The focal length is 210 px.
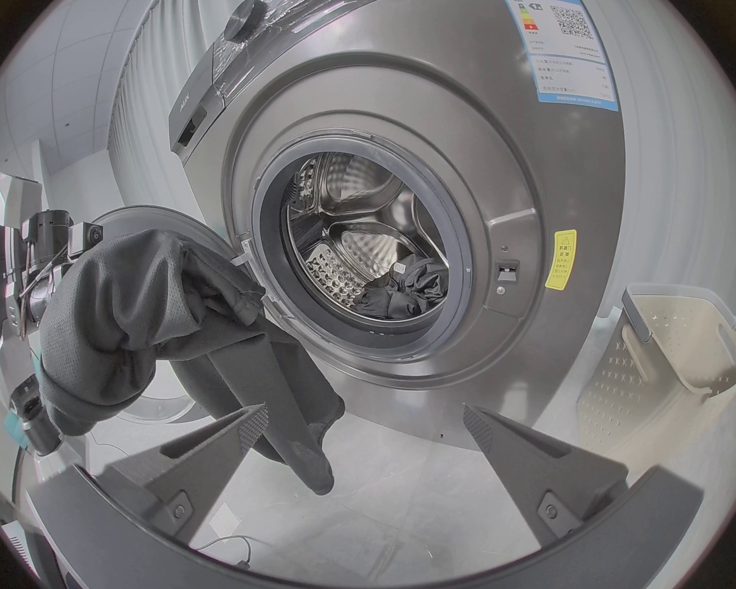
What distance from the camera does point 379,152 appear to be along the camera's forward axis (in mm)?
165

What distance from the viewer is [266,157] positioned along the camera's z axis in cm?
21.9

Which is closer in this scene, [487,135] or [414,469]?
[487,135]

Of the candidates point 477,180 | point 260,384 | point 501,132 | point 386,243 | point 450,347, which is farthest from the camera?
point 386,243

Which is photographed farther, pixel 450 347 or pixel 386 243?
pixel 386 243

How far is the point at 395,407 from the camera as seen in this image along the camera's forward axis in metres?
0.408

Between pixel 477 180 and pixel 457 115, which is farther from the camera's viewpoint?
pixel 477 180

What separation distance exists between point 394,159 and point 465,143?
2.35 inches

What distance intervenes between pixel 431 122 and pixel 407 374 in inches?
12.94

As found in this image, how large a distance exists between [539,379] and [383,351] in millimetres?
231

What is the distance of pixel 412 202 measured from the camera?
17.24 inches

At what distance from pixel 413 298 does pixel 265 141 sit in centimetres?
32.6

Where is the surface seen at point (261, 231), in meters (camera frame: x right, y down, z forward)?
(-0.161, -0.097, 0.295)

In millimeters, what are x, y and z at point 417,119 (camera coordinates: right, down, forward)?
(41, -140, 138)

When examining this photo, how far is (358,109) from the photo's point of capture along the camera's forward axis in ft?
0.495

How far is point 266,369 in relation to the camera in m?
0.173

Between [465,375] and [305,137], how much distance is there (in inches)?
13.63

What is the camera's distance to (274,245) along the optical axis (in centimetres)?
32.7

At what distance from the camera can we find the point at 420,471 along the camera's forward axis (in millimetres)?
392

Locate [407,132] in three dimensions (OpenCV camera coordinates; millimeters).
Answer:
(34, -135, 149)

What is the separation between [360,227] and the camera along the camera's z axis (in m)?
0.554

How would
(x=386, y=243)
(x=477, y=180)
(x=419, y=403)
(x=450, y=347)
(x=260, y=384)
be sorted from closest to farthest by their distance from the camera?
(x=477, y=180) < (x=260, y=384) < (x=450, y=347) < (x=419, y=403) < (x=386, y=243)

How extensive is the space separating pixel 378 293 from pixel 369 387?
19.2cm
